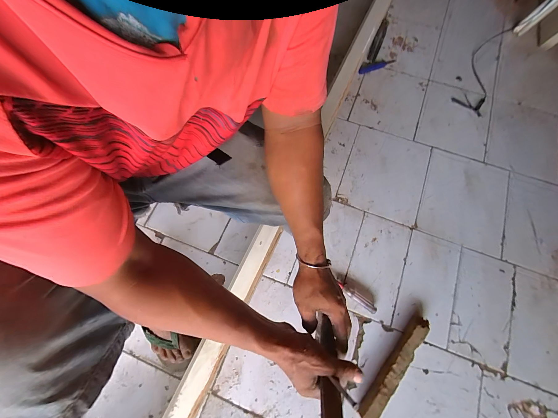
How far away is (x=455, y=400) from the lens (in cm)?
60.5

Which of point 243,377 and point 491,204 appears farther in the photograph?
point 491,204

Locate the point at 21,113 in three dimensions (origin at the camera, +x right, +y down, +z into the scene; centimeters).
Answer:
(-14.3, -5.3, 13.4)

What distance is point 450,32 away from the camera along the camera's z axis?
1.018 meters

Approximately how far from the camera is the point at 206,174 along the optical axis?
41.9 cm

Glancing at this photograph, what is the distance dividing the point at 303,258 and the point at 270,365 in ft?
1.396

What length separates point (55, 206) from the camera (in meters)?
0.182

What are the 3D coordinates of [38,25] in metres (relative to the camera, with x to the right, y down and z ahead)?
(-0.127, -0.097, 0.127)

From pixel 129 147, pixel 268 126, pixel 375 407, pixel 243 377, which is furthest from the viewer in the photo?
pixel 243 377

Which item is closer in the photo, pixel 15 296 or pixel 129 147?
pixel 129 147

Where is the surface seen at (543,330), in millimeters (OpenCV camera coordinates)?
(719, 331, 654)

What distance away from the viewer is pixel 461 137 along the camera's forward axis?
0.847 metres

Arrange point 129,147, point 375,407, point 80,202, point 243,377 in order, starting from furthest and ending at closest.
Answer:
point 243,377 → point 375,407 → point 129,147 → point 80,202

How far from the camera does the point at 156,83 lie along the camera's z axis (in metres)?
0.170

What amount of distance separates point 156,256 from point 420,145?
885 millimetres

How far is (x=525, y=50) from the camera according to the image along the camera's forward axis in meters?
0.972

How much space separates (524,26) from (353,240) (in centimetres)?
114.0

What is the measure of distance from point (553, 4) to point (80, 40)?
149.8 cm

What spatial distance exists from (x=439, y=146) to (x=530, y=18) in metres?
0.685

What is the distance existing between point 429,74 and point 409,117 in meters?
0.230

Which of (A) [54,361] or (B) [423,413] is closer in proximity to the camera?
(A) [54,361]

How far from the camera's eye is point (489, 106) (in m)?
0.876

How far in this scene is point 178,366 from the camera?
0.607m
